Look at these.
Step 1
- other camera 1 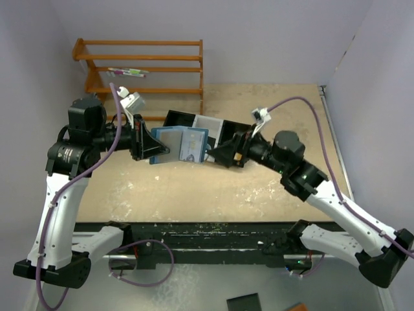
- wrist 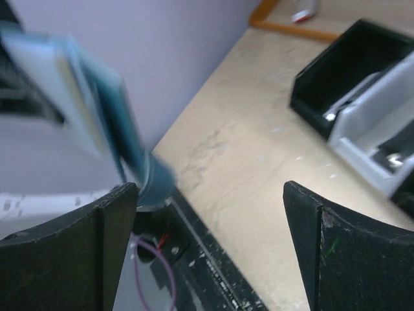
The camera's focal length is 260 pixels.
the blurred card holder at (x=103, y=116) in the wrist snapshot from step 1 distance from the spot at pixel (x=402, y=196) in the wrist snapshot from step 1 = 35.0 cm
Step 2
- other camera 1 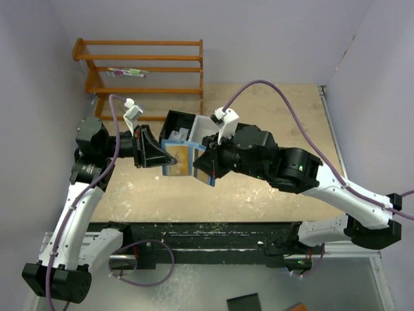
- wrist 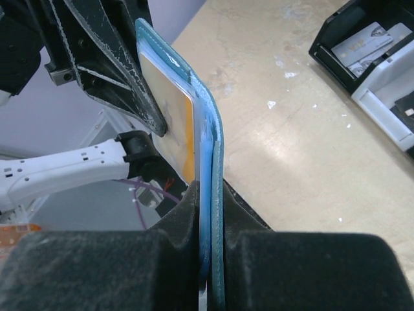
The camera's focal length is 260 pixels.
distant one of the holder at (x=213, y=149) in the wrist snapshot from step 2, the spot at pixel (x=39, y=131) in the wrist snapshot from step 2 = the spot at pixel (x=39, y=131) in the wrist snapshot from step 2
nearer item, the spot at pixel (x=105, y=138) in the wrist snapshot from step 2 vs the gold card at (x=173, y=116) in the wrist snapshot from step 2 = the gold card at (x=173, y=116) in the wrist snapshot from step 2
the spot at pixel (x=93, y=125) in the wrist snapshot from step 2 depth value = 74.2 cm
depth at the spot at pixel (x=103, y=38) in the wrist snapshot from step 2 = 14.9 cm
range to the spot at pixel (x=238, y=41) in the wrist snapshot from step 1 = 74.9 cm
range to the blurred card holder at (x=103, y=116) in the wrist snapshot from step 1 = 17.2 cm
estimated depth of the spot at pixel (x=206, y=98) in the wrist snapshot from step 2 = 11.0 cm
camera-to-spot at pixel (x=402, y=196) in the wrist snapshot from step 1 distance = 31.3 cm
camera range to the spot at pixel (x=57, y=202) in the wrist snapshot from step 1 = 44.8 cm
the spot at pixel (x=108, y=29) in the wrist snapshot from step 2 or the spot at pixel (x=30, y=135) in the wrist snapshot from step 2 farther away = the spot at pixel (x=30, y=135) in the wrist snapshot from step 2
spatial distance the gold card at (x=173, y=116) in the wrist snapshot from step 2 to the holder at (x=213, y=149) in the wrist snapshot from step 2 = 6.3 cm
